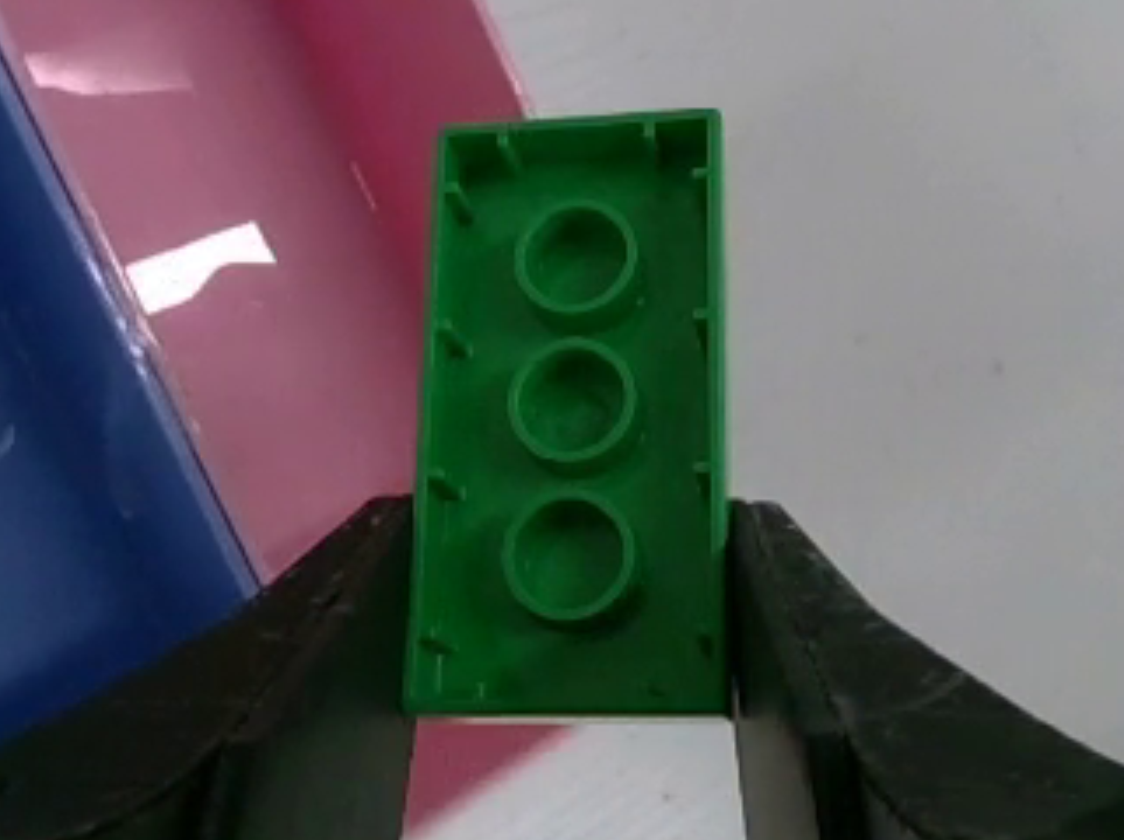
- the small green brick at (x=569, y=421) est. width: 3 cm
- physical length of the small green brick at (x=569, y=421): 6 cm
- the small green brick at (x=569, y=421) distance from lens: 14 cm
